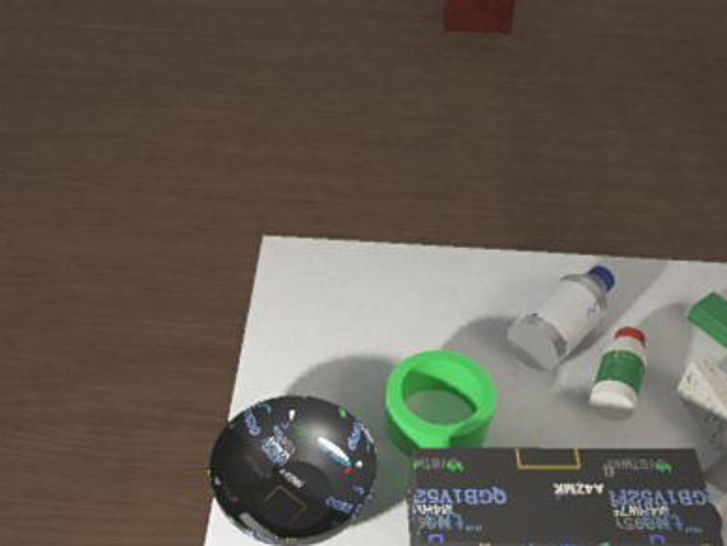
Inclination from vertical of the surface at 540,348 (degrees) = 1
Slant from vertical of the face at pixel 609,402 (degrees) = 2
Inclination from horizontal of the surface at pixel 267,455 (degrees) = 35
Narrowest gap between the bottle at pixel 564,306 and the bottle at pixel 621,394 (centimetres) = 2.0
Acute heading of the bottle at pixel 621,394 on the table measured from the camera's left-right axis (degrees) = 68
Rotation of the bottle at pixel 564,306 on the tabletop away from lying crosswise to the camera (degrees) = 49
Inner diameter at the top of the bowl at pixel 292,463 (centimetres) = 14.3
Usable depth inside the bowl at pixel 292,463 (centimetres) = 5.2
